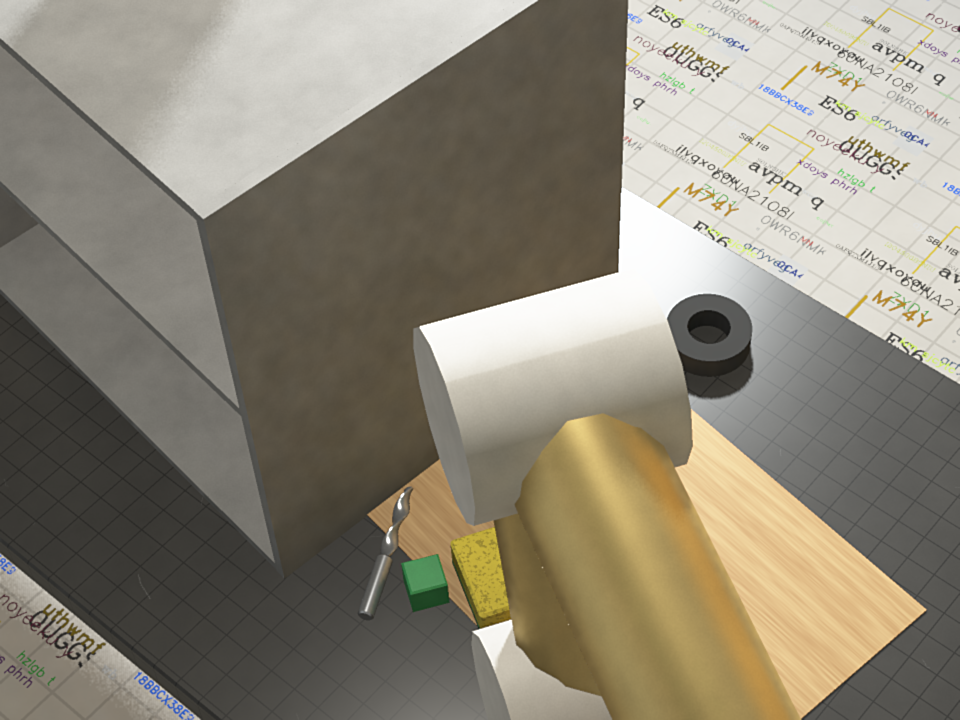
[INFO] distant one of the spot at pixel column 33, row 81, the spot at pixel column 868, row 19: the spot at pixel column 868, row 19
[INFO] lens-to-spot at pixel column 7, row 673 distance: 6 feet
[INFO] distant one of the spot at pixel column 31, row 40, the spot at pixel column 3, row 211: the spot at pixel column 3, row 211
[INFO] the block at pixel column 425, row 583 range from camera: 4 feet
[INFO] the spot at pixel column 718, row 377 depth: 5 feet
[INFO] depth of the spot at pixel column 567, row 253: 4 feet
